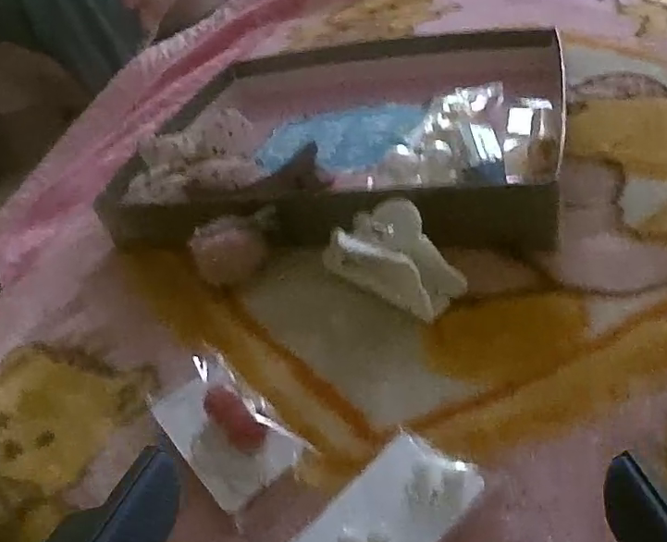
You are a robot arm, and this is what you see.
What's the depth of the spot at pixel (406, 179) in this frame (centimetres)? approx. 30.1 cm
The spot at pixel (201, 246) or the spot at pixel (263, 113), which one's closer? the spot at pixel (201, 246)
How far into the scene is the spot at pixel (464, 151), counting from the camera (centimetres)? approx. 30.0 cm
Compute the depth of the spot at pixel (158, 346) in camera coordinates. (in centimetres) approx. 29.3 cm
